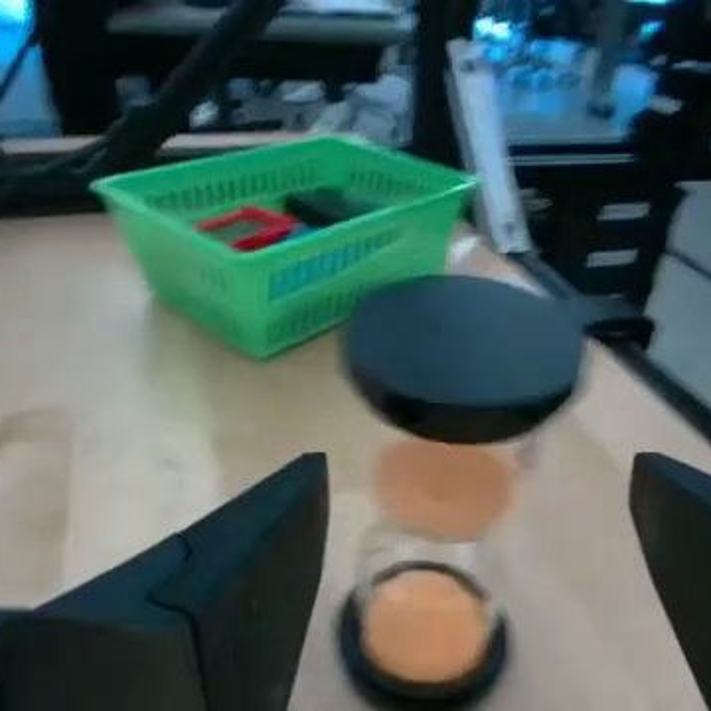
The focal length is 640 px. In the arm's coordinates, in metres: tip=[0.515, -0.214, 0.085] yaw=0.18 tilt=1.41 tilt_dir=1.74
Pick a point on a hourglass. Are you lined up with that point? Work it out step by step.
Hourglass: pixel (453, 484)
Going straight down, the gripper lands at: (477, 473)
Error right in the image ≈ -0.002 m
Error up in the image ≈ 0.010 m
Image right, in the arm's axes = (cos(yaw), sin(yaw)) = (cos(0.18), sin(0.18)) = (0.984, 0.179)
Image up, in the arm's axes = (-sin(yaw), cos(yaw)) = (-0.179, 0.984)
Move = error right × image right + error up × image up = -0.002 × (0.984, 0.179) + 0.010 × (-0.179, 0.984) = (-0.004, 0.009) m
Goal = tip + move = (0.515, -0.214) + (-0.004, 0.009) = (0.511, -0.205) m
Length of the move = √((-0.004)² + 0.009²) = 0.010 m
Lined up (within 0.02 m)? 0.010 < 0.02, so yes
